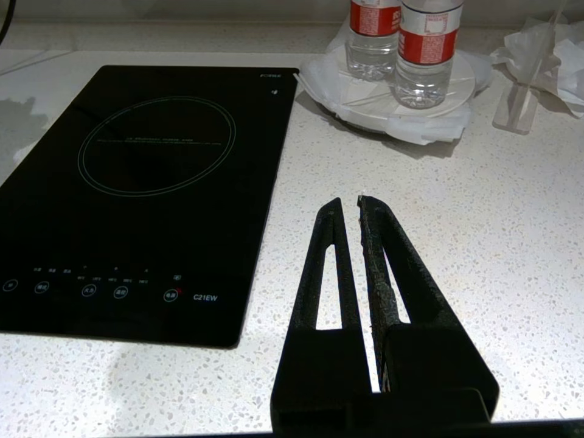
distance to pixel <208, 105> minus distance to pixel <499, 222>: 0.161 meters
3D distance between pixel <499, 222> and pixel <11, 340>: 0.453 meters
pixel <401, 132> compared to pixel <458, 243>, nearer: pixel <458, 243>
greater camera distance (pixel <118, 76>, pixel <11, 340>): pixel <118, 76>
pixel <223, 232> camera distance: 0.397 meters
